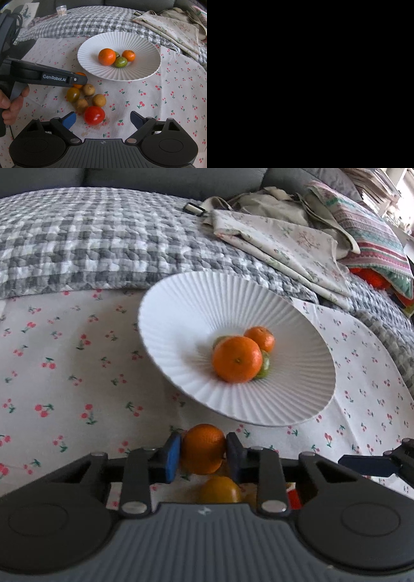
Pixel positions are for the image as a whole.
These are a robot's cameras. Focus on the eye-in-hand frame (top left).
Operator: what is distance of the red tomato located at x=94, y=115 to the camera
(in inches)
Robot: The depth is 6.0 in.
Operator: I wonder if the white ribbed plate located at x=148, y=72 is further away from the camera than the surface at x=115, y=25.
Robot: nope
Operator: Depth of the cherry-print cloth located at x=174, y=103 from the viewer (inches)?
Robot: 6.9 in from the camera.
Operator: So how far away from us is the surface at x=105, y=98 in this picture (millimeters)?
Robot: The depth is 183 mm.
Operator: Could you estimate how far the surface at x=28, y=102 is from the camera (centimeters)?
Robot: Looks like 20.4 cm.
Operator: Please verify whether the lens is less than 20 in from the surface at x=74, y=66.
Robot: yep
